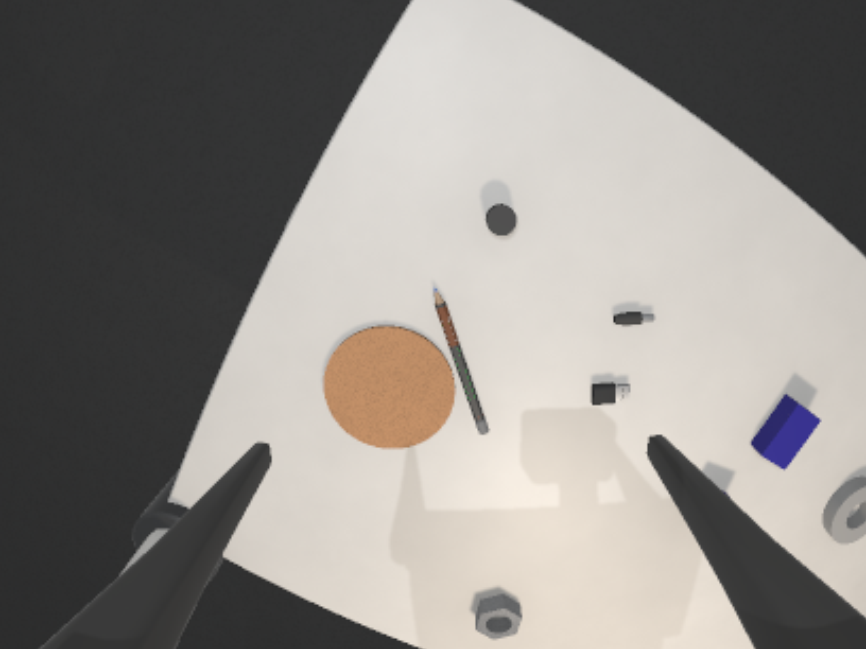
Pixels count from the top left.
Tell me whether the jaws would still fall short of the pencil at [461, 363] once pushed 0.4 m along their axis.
no
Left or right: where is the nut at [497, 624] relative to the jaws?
right
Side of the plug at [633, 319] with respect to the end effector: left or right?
right
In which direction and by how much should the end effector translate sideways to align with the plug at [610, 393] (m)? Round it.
0.12 m right
